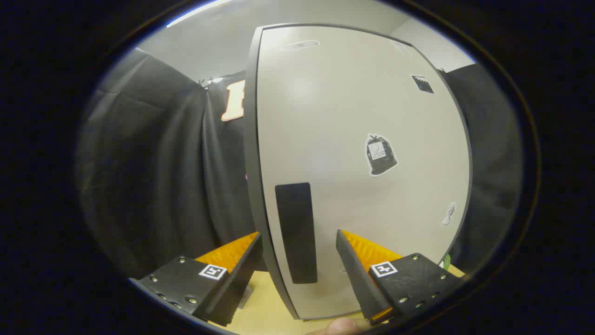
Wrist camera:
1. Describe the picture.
A fisheye view shows a two-fingered gripper in front of a pale panel with a dark rectangle and several stickers on it, with black curtains behind.
2. For the log: distance between the shoe cabinet door at x=353, y=153 and the bag-shaped sticker at x=380, y=154 in centimeters?
3.4
3. What's the camera depth reading for the bag-shaped sticker at x=380, y=154 in centimeters?
15.6
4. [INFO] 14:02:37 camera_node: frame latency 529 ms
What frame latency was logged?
529 ms
5. Estimate how far from the lens point x=359, y=96 is. Use centimeters.
15.2
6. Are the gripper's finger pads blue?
No, the gripper's finger pads are orange.
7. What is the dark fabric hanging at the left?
A black curtain
